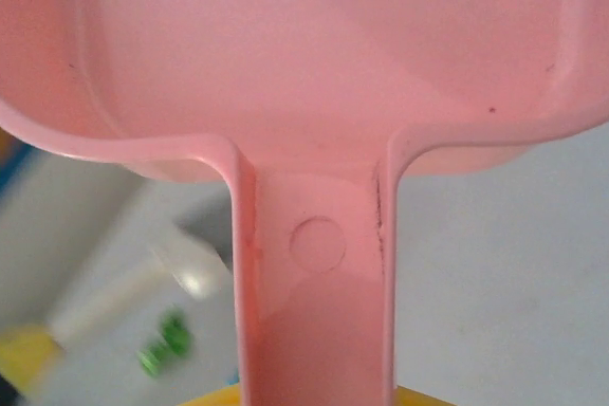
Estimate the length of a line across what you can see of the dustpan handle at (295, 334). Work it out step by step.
Real span ≈ 2.4 cm
Opposite edges: (239, 334), (393, 334)
Span in pixels = 393 - 239 = 154 px
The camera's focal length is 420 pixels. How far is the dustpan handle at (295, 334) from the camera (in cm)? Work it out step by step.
Distance from the camera = focal length × real span / span in pixels = 420 × 2.4 / 154 = 6.5 cm
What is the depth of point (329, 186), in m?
0.070
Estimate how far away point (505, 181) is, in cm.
41.0
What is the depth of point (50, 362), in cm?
29.2
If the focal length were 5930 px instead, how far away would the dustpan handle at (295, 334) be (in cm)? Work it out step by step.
Distance from the camera = focal length × real span / span in pixels = 5930 × 2.4 / 154 = 92.4 cm
